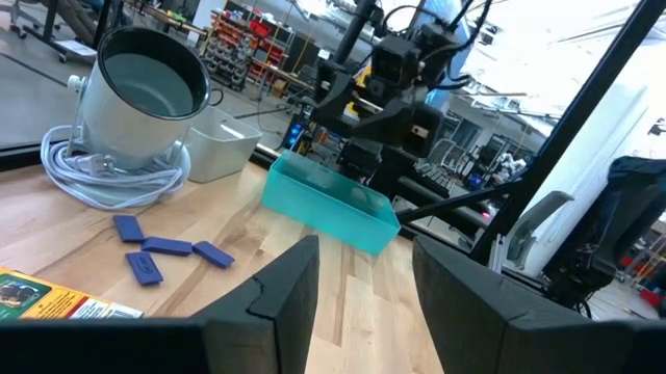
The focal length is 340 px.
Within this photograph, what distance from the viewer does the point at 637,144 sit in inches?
118.15

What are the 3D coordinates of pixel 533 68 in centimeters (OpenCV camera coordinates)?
(210.9, -130.7, 357.5)

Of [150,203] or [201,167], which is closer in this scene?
[150,203]

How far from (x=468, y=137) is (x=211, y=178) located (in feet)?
11.357

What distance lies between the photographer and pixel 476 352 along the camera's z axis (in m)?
0.067

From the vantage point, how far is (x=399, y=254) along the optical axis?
2.096ft

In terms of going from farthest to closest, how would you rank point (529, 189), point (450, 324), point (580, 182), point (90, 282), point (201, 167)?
point (580, 182) → point (529, 189) → point (201, 167) → point (90, 282) → point (450, 324)

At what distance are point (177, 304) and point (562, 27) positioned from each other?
441.4 cm

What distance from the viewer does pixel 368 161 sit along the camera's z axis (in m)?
0.759

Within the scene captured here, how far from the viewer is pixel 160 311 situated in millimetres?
266

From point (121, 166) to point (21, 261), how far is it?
0.555 feet

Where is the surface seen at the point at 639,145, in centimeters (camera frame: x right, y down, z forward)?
(272.5, -39.6, 299.6)

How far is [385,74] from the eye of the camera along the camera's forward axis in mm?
403

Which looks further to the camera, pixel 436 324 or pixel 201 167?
pixel 201 167

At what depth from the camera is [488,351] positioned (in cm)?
6.2

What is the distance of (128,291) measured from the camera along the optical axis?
27.0cm

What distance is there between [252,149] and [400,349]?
45.9 centimetres

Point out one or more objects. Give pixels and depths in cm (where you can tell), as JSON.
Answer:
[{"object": "teal tray", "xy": [333, 197]}, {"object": "white bin", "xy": [225, 145], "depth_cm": 55.0}]
